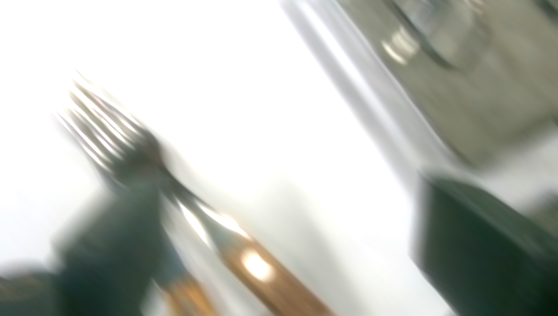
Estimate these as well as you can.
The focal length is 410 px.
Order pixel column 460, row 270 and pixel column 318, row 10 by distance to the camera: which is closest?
Pixel column 460, row 270.
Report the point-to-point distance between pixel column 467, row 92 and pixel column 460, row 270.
3.2 inches.
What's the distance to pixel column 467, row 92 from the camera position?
5.7 inches.
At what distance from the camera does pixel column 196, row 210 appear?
5.8 inches.
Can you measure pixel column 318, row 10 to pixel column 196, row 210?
4.5 inches.
